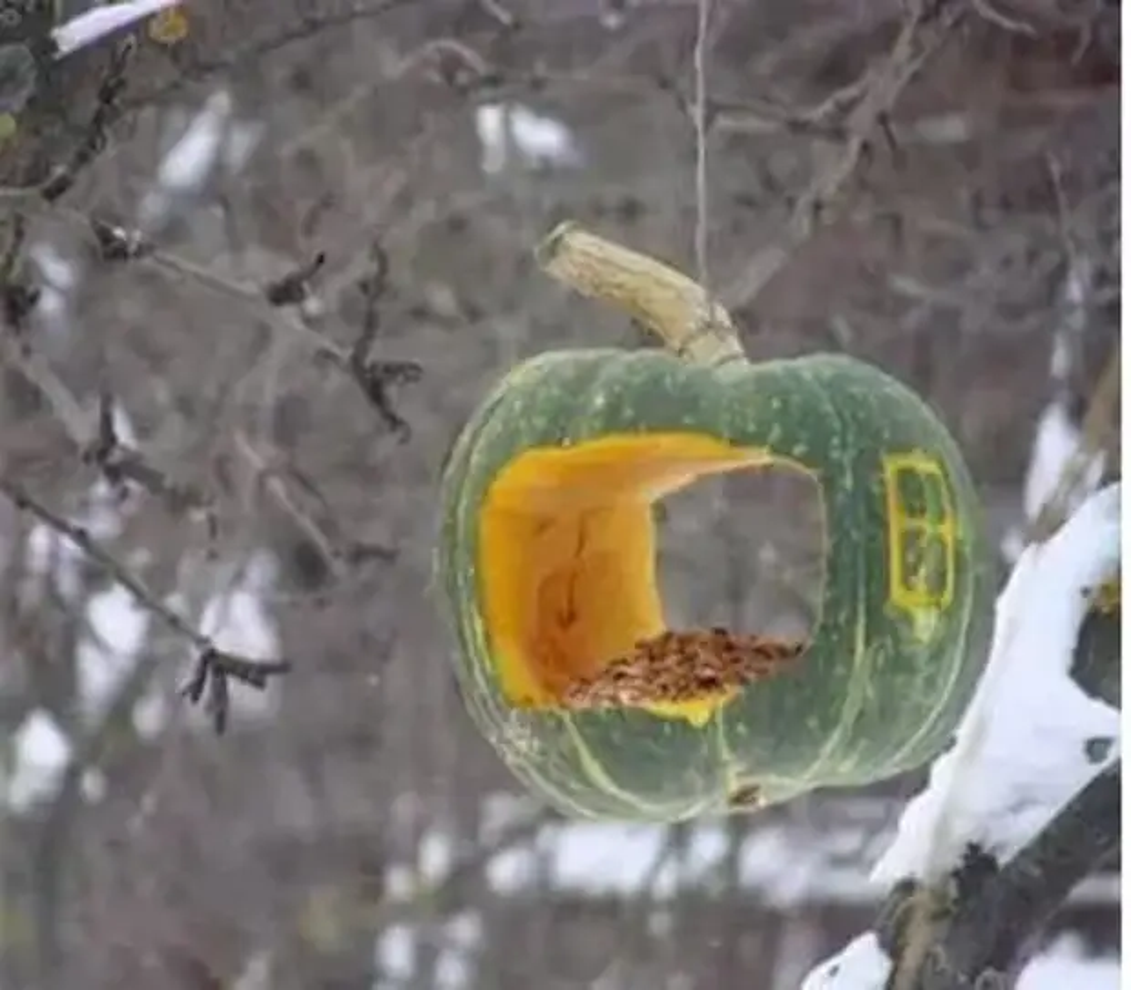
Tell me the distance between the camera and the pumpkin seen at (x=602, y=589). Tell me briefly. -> Roughly 1.46 meters.
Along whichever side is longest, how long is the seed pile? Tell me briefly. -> About 0.09 meters.
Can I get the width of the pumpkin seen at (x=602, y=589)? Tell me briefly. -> Approximately 0.19 meters.
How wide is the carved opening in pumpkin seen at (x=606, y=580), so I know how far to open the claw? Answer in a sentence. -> I'd put it at 0.12 meters.
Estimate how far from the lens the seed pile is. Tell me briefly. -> Estimated at 1.40 meters.
